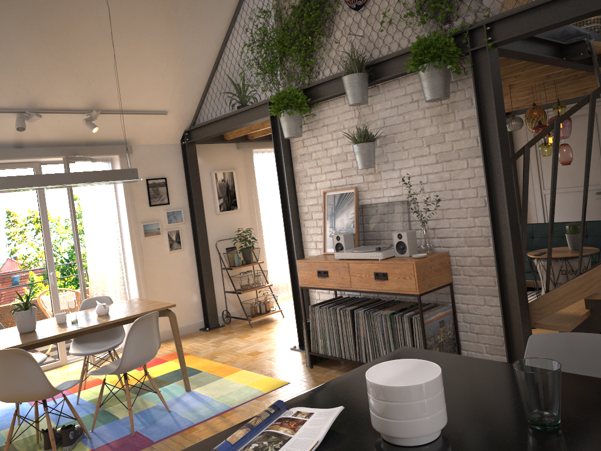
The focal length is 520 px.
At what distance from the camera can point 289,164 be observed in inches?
203

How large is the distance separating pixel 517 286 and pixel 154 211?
14.1ft

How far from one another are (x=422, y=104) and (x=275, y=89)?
148 cm

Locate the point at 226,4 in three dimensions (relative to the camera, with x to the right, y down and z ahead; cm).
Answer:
(-77, -207, 542)

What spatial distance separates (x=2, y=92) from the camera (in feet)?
15.8

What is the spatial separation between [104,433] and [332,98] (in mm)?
3221

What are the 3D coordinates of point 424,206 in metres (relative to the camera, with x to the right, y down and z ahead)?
(0.97, 0.02, 4.06)

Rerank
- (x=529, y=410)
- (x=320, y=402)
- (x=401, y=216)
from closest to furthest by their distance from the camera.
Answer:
1. (x=529, y=410)
2. (x=320, y=402)
3. (x=401, y=216)

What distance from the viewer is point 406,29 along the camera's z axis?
4016mm

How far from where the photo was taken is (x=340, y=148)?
4.66 meters

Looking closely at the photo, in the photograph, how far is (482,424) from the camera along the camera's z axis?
1245 millimetres

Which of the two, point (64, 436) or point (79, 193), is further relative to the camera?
point (79, 193)

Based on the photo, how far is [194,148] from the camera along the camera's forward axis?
653 cm

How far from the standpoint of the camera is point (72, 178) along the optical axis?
4.19 m

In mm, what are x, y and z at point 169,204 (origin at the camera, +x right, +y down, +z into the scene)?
(-1618, 8, 6416)

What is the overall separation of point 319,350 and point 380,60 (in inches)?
97.1

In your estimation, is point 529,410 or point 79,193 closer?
point 529,410

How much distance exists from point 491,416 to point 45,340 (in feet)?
10.9

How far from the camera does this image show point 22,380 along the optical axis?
10.6 feet

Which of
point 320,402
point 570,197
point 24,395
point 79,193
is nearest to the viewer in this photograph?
point 320,402

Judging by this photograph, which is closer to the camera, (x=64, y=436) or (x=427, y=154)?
(x=64, y=436)

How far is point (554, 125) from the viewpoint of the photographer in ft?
11.3

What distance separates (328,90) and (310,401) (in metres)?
3.51
